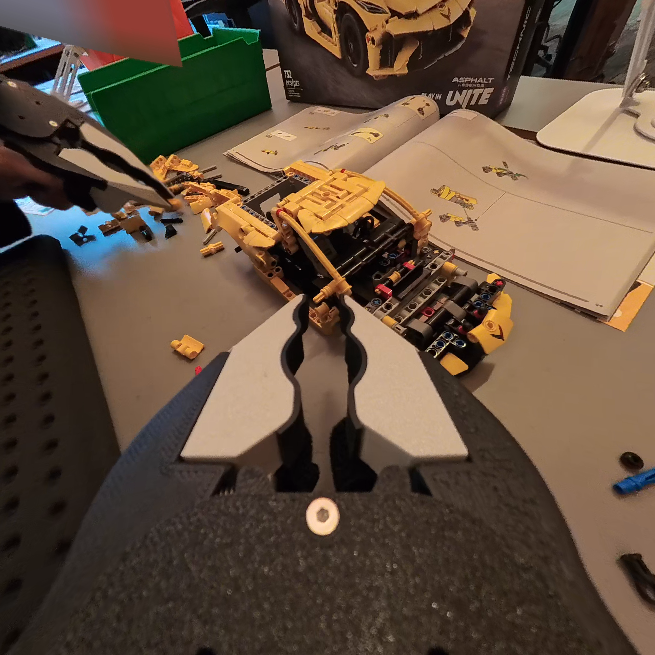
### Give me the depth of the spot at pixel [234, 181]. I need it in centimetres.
38.4 cm.

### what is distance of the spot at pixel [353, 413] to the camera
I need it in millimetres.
73 mm.

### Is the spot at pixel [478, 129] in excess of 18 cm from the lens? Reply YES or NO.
YES.

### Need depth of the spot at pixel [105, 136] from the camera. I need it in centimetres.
30.8 cm.

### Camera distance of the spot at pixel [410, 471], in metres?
0.063 m.

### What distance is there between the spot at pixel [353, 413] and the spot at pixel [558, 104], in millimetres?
509 mm.

